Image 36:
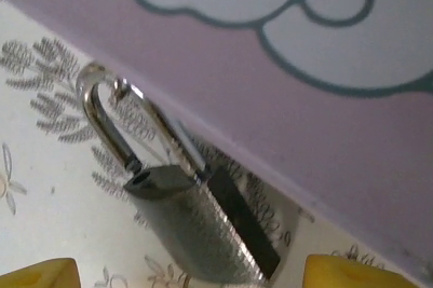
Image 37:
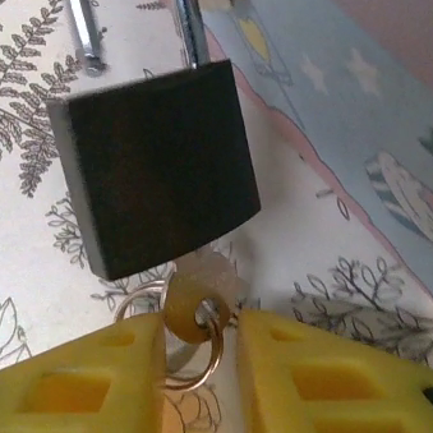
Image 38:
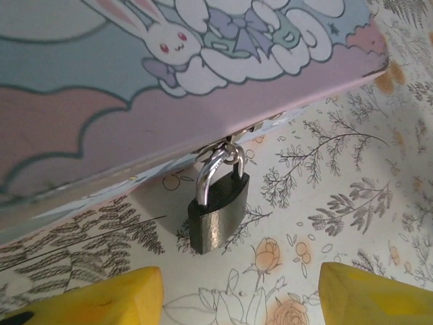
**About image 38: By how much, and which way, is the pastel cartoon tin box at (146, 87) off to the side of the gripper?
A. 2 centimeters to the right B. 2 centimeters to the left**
B

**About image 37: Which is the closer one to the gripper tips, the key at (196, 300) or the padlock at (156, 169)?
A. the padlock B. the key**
B

